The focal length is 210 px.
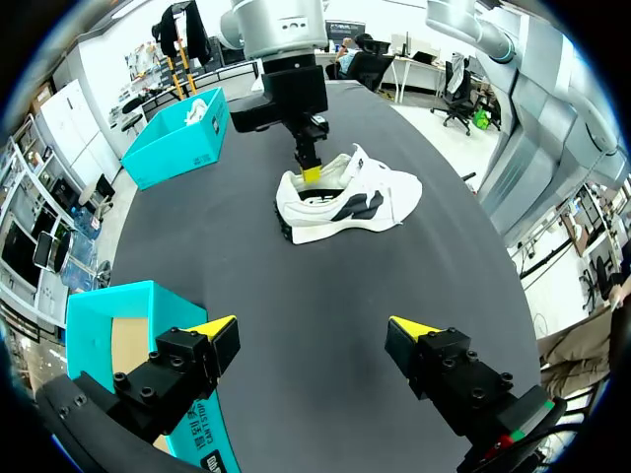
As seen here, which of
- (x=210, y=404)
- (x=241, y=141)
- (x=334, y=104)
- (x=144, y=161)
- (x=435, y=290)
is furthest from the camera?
(x=334, y=104)

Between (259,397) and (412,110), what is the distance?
3239mm

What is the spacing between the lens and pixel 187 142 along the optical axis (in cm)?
43.0

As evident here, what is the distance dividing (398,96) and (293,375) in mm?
3658

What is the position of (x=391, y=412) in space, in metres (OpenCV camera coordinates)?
(0.117, 0.255, 0.216)

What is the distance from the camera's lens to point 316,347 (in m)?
0.278

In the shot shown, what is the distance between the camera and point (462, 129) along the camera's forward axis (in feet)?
6.886

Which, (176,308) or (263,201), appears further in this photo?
(263,201)

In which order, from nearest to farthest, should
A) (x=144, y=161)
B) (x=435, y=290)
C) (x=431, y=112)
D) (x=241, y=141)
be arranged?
(x=435, y=290)
(x=144, y=161)
(x=241, y=141)
(x=431, y=112)

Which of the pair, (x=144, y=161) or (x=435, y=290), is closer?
(x=435, y=290)

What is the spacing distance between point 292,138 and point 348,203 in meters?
0.349

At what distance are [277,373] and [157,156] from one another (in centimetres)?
60.1

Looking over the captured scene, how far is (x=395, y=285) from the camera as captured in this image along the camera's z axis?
1.054ft

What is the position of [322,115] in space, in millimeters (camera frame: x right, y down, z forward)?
(32, -436, 628)

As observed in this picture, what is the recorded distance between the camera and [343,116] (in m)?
0.622

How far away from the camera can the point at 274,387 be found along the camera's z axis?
24.6cm

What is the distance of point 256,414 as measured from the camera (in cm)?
22.2

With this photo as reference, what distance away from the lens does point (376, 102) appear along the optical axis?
704 millimetres

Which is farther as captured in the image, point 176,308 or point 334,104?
point 334,104

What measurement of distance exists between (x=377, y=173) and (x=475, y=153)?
255.0 cm

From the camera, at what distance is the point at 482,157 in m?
1.765

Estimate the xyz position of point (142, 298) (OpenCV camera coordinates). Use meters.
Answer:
(-0.240, 0.079, 0.211)

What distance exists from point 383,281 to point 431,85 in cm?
429.1
